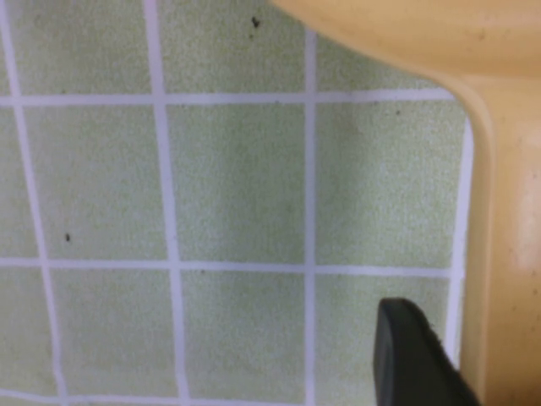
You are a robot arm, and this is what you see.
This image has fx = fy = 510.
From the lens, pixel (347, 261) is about 14.5 cm away.
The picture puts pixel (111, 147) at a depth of 14.3 cm.
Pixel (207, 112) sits 13.7 cm from the camera.
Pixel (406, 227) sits 13.9 cm from the camera.
